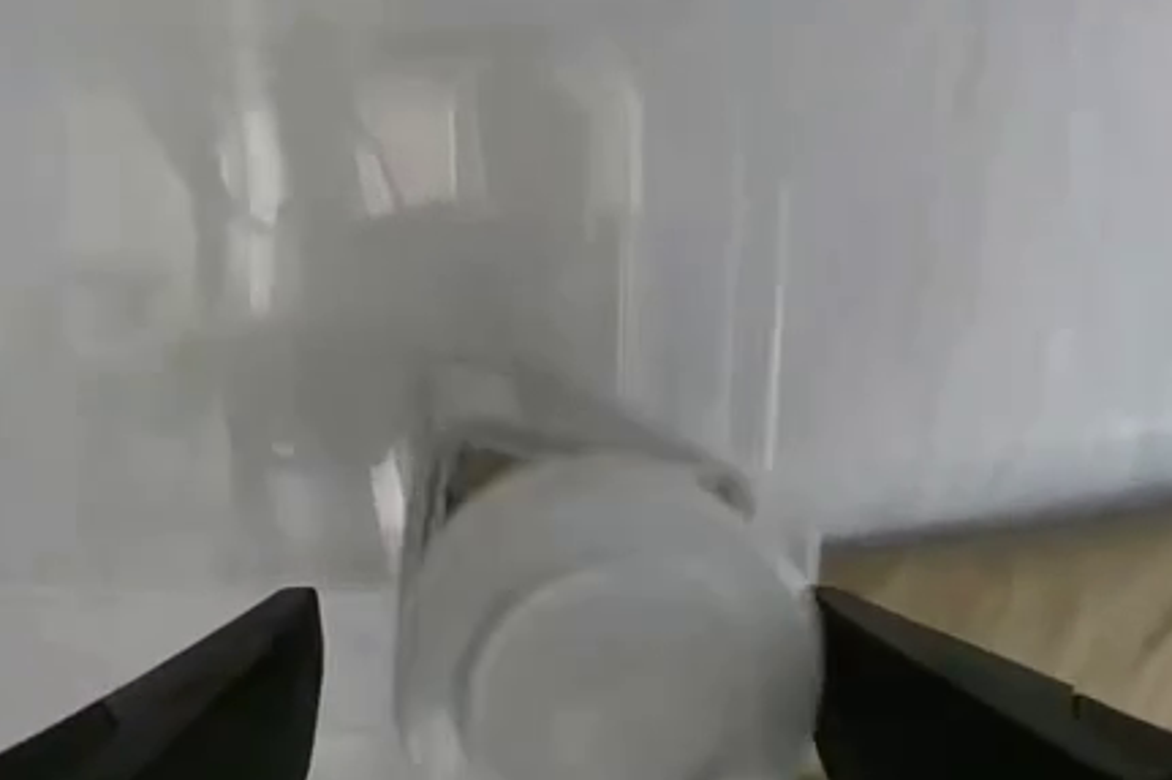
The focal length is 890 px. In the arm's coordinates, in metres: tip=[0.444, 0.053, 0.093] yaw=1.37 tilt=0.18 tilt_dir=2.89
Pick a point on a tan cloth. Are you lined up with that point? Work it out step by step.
Tan cloth: pixel (1165, 607)
Spot straight below the gripper: (563, 624)
Offset right in the image ≈ 0.140 m
Offset up in the image ≈ -0.025 m
Image right, in the arm's axes = (cos(yaw), sin(yaw)) = (cos(1.37), sin(1.37)) = (0.199, 0.980)
Image up, in the arm's axes = (-sin(yaw), cos(yaw)) = (-0.980, 0.199)
Move = offset right × image right + offset up × image up = 0.140 × (0.199, 0.980) + (-0.025) × (-0.980, 0.199) = (0.052, 0.132) m
New position = tip + move = (0.444, 0.053) + (0.052, 0.132) = (0.496, 0.185) m
Distance to move = √(0.052² + 0.132²) = 0.142 m
Lined up (within 0.02 m)? 0.142 ≥ 0.02, so no
